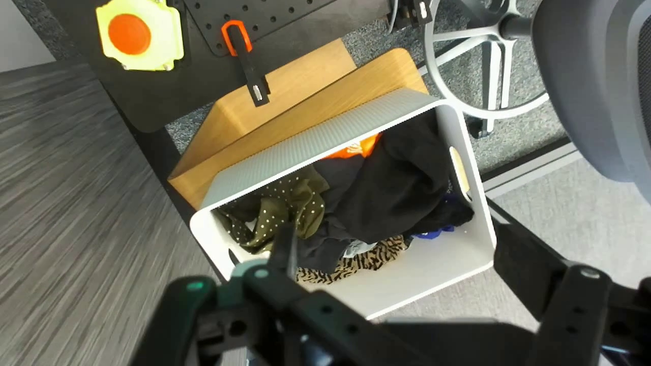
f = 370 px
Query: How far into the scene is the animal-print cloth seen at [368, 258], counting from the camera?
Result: 671mm.
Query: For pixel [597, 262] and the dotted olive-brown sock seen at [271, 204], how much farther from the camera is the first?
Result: 1327mm.
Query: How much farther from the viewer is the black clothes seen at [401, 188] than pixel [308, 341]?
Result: 482mm.
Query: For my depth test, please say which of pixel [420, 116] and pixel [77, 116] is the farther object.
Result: Pixel [77, 116].
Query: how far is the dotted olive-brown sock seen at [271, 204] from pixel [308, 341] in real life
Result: 480mm.
